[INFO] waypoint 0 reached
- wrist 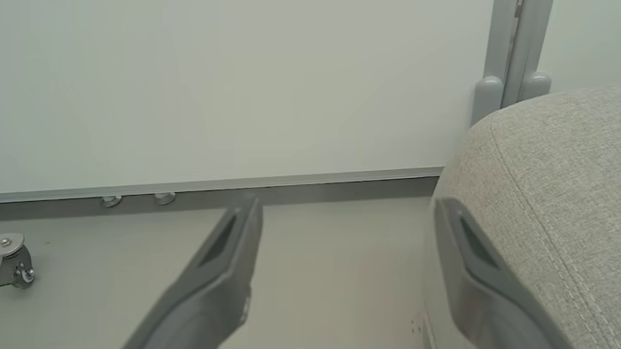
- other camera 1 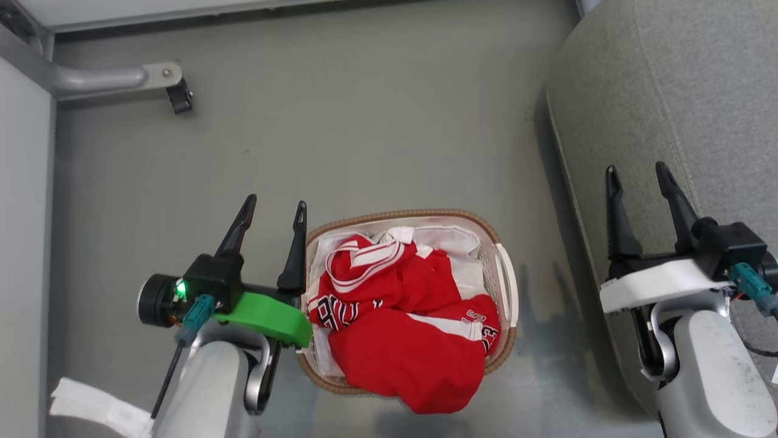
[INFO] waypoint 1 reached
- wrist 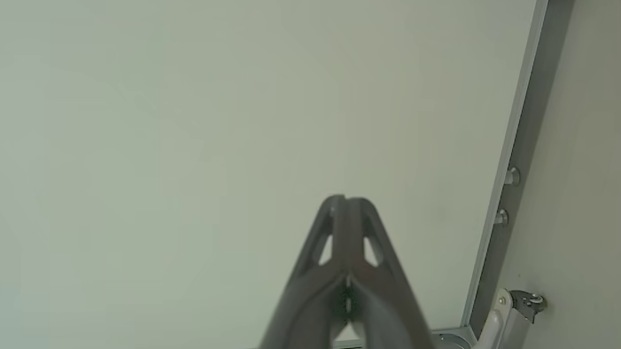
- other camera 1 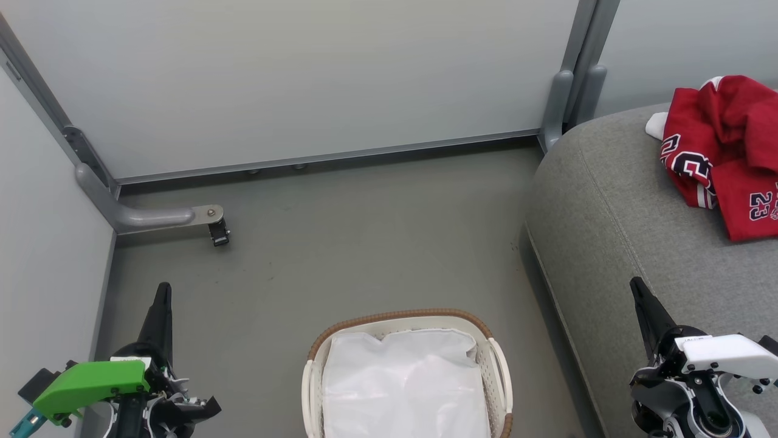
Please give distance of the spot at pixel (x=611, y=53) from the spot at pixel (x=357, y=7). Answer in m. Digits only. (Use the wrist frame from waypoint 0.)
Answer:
0.370
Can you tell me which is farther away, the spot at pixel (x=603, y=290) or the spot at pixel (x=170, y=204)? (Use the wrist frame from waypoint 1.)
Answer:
spot at pixel (x=170, y=204)
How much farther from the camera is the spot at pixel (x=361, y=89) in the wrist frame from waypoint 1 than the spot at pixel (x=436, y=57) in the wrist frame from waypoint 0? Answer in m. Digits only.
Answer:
0.119
